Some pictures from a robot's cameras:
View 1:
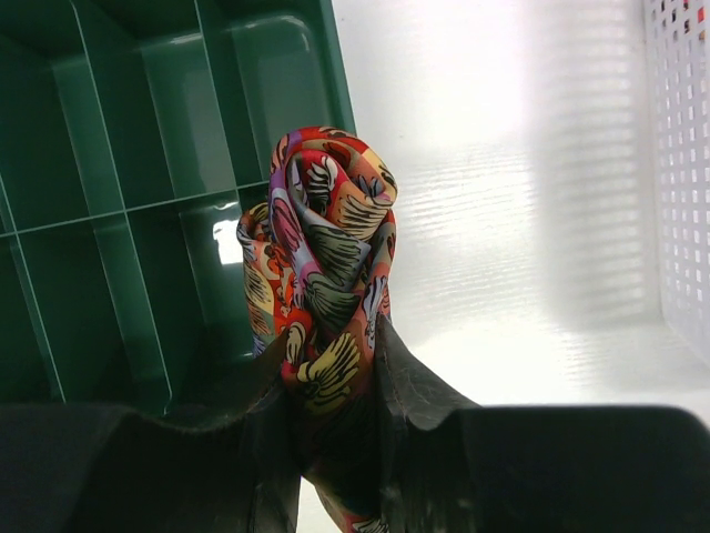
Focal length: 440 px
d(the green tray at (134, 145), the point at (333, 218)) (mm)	185
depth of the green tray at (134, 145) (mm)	251
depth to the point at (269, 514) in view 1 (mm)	80
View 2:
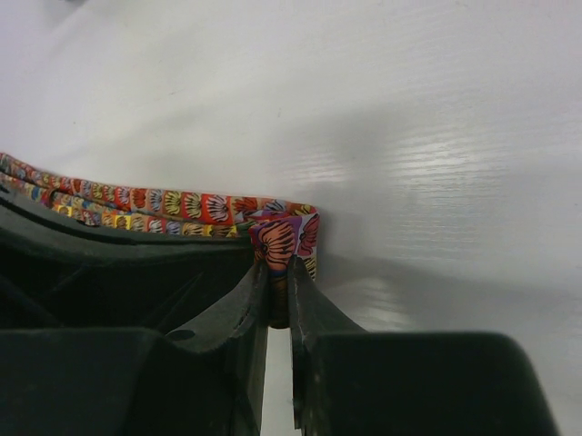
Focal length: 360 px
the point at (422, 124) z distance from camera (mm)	141
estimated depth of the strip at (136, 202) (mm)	262
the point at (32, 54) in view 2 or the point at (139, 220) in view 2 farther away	point at (32, 54) in view 2
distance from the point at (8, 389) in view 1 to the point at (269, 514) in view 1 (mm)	272
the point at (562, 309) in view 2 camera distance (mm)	117
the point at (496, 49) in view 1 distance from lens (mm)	279
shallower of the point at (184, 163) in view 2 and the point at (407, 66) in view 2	point at (407, 66) in view 2
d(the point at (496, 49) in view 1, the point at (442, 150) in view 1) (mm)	72
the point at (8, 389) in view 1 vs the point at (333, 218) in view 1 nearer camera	point at (333, 218) in view 1
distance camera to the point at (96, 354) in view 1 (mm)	270
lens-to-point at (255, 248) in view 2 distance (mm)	144
